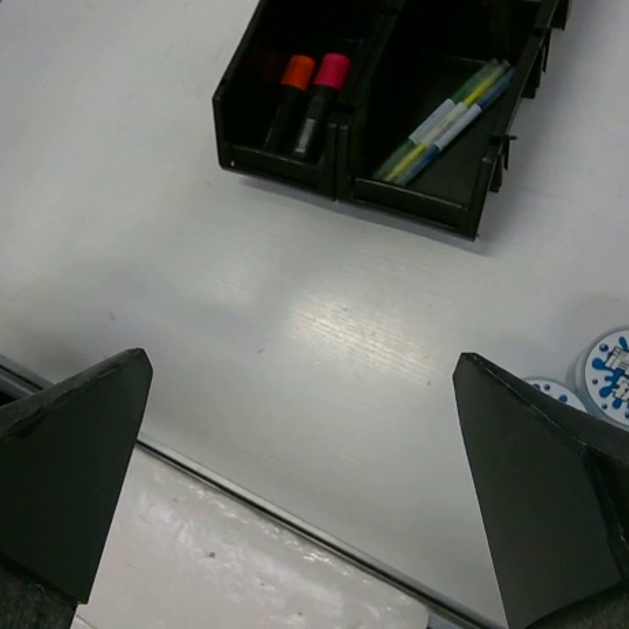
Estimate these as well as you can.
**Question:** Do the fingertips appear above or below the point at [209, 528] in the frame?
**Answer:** Above.

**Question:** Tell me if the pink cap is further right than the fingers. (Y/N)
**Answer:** Y.

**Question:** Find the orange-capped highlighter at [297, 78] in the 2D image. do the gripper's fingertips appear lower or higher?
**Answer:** Lower.

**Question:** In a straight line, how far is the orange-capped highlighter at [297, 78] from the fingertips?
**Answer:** ~16.5 in.

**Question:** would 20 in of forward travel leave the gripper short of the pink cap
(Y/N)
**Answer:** N.

